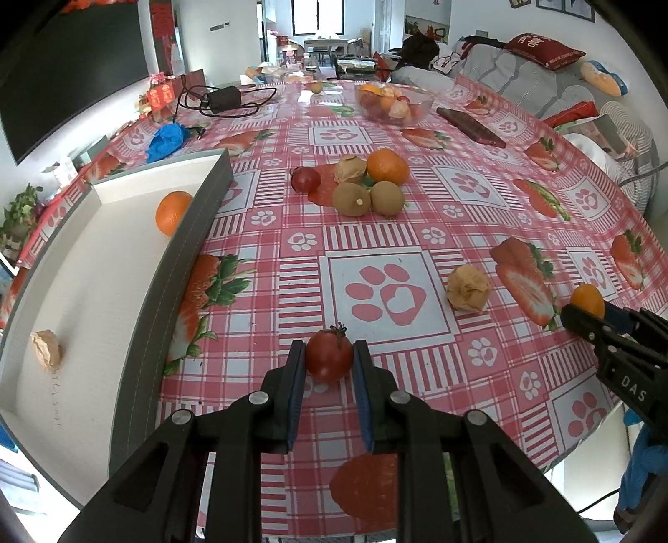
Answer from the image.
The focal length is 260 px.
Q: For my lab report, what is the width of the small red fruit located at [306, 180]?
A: 0.025 m
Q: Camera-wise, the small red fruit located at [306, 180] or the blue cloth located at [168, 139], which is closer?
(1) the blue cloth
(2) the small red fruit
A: (2)
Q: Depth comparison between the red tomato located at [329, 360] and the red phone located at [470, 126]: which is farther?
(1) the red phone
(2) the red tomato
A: (1)
